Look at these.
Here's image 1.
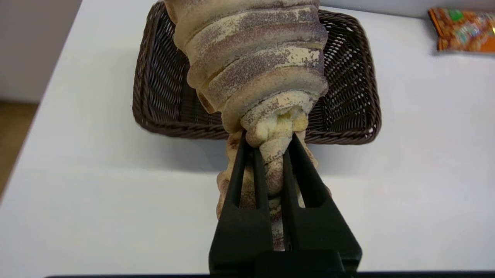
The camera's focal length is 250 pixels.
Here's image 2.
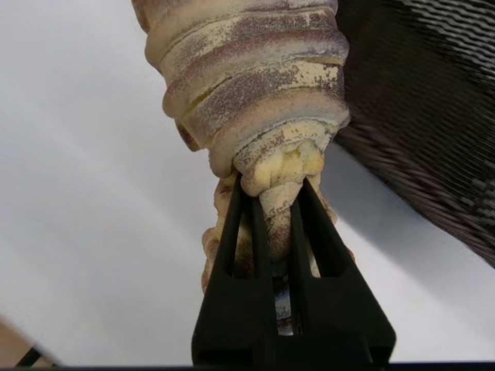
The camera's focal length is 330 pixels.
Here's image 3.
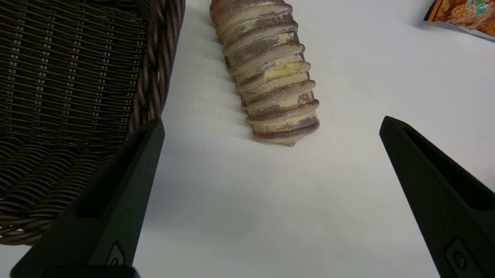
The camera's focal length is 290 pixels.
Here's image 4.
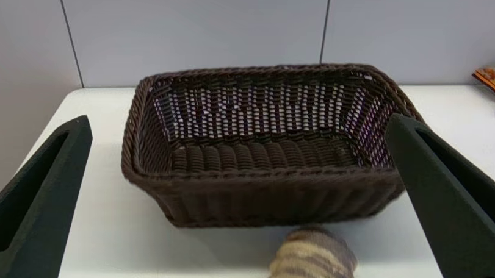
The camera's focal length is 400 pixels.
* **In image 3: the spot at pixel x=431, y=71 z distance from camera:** 12 inches
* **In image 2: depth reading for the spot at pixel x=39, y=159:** 11 inches
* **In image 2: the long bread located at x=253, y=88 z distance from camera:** 4 inches
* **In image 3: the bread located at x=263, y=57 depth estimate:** 9 inches
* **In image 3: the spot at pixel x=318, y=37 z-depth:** 11 inches
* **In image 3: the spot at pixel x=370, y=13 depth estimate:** 12 inches
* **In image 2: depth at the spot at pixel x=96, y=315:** 10 inches
